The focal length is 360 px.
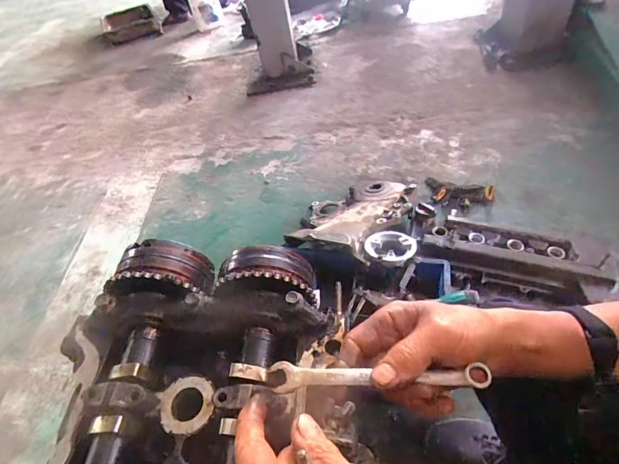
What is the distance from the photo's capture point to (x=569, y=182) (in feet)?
3.837

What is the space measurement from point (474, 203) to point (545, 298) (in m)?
0.361

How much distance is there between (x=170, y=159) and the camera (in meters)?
1.457

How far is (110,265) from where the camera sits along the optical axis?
109.1 centimetres

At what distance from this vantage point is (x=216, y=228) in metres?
1.147

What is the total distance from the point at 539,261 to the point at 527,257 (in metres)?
0.026

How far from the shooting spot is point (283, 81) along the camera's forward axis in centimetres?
181.2

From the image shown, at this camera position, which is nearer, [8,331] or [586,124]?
[8,331]

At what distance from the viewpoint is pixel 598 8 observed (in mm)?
1676

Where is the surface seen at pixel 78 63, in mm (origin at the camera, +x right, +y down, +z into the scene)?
(-1397, -1020, 2172)

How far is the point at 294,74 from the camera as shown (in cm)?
179.0

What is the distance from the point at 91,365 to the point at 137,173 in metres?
1.306

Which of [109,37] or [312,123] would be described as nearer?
[312,123]

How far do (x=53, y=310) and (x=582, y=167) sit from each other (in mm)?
1698

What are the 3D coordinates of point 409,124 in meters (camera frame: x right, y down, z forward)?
(0.393, -0.425, 1.418)

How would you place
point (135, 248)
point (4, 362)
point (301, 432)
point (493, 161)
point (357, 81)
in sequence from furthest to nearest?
point (357, 81)
point (493, 161)
point (4, 362)
point (135, 248)
point (301, 432)

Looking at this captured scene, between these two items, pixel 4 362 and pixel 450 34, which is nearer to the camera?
pixel 4 362

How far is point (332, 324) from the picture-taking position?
0.296 metres

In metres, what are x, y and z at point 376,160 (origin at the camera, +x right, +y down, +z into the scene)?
(0.244, -0.259, 1.308)

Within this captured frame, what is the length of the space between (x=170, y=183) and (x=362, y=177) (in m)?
0.712

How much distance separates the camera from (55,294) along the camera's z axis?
1068 mm

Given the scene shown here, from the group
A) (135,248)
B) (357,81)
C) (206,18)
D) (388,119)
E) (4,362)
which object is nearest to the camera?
(135,248)

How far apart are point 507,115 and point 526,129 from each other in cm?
13.8
